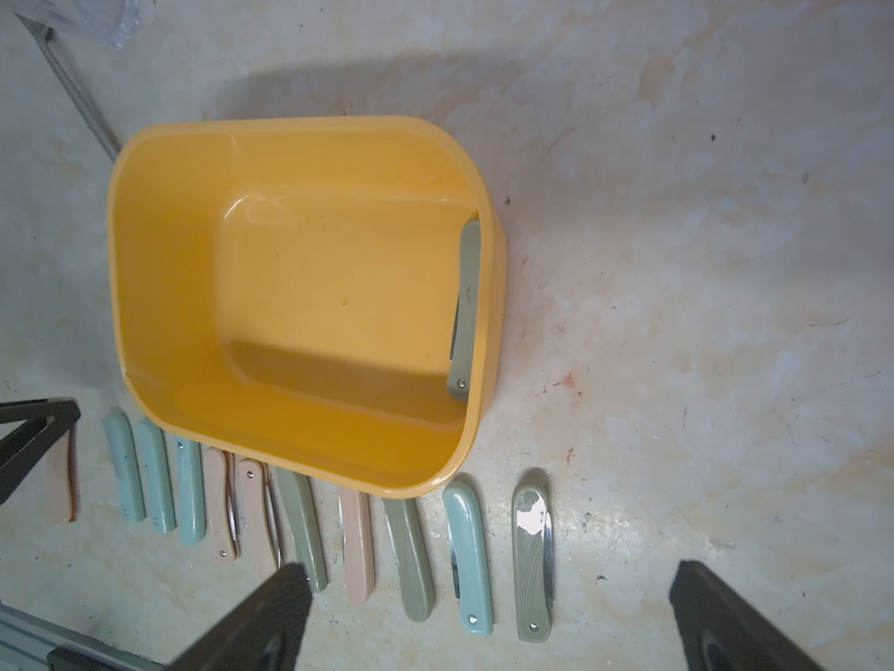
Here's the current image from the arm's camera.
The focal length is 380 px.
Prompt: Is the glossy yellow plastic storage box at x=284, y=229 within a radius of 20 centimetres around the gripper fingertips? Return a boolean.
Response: false

